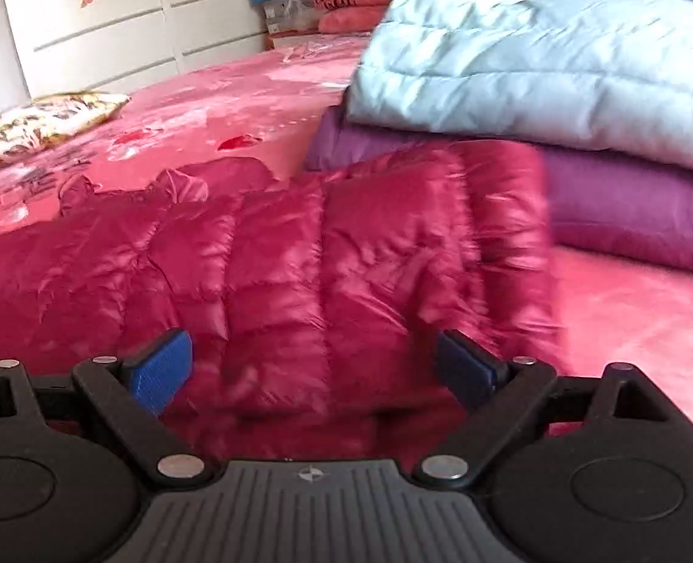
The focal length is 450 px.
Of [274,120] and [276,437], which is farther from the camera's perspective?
[274,120]

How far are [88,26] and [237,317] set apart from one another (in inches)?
95.94

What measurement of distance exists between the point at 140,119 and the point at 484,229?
32.22 inches

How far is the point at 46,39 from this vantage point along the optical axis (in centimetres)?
166.6

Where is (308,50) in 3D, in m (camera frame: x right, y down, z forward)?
(-0.114, -0.701, 1.244)

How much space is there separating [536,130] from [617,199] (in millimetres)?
61

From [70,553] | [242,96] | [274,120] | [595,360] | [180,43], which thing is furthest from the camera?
[180,43]

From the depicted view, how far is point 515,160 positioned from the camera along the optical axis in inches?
8.44

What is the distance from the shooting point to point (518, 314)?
0.17 metres

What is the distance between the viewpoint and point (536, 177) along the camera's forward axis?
21.1 cm

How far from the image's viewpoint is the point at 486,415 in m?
0.08

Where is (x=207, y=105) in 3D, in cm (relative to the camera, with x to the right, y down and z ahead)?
(-25.6, -32.1, 75.4)

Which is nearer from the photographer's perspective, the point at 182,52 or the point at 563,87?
the point at 563,87

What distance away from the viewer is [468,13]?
264 mm

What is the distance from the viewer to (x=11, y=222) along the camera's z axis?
1.489 feet

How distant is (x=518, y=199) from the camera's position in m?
0.20

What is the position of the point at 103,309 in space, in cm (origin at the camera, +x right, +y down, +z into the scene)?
(-11.3, 1.5, 18.9)

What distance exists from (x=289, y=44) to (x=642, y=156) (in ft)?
7.27

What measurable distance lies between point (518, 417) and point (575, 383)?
0.078ft

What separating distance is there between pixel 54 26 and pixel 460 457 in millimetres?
2546

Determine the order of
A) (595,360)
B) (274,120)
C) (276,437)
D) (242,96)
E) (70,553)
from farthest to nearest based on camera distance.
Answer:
1. (242,96)
2. (274,120)
3. (595,360)
4. (276,437)
5. (70,553)

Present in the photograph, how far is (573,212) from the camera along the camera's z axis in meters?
0.23

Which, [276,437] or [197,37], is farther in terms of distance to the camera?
[197,37]
